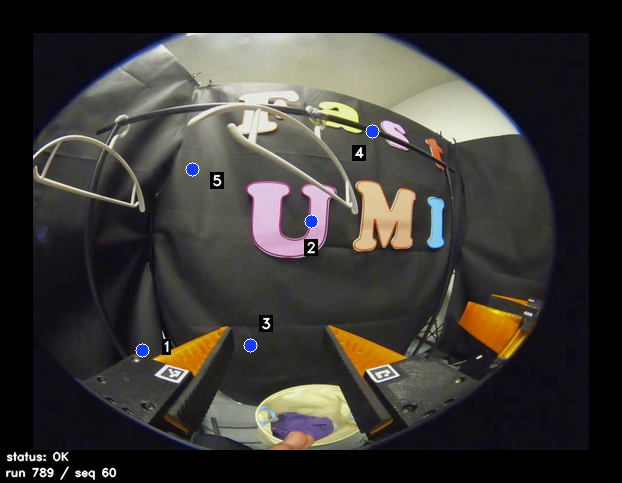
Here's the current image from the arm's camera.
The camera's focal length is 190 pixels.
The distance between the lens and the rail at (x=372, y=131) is 30 cm.
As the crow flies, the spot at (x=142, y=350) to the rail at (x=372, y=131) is 90 cm.
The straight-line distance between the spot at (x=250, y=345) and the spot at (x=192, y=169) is 75 cm.
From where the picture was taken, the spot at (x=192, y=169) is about 49 cm away.
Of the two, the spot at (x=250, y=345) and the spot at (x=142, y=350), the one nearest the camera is the spot at (x=142, y=350).
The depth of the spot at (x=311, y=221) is 61 cm.
